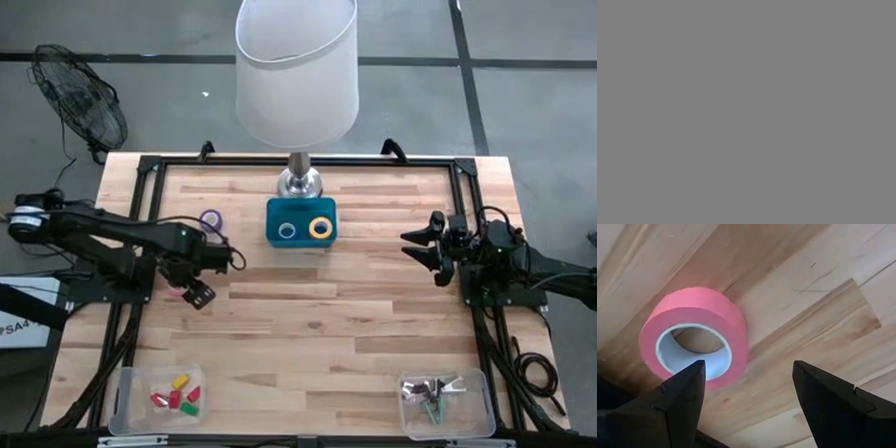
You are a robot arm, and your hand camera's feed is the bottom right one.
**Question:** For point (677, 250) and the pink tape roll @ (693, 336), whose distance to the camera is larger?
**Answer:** the pink tape roll @ (693, 336)

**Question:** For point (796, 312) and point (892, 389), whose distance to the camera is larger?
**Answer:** point (892, 389)

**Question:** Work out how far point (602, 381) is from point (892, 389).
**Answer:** 22.8cm

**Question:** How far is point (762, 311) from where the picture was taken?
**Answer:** 12.6cm

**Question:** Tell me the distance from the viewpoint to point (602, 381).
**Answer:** 14.2cm

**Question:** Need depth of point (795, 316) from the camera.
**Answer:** 12.9cm

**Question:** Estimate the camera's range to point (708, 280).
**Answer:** 11.3cm

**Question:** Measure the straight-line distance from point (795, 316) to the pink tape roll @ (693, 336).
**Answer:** 6.7cm

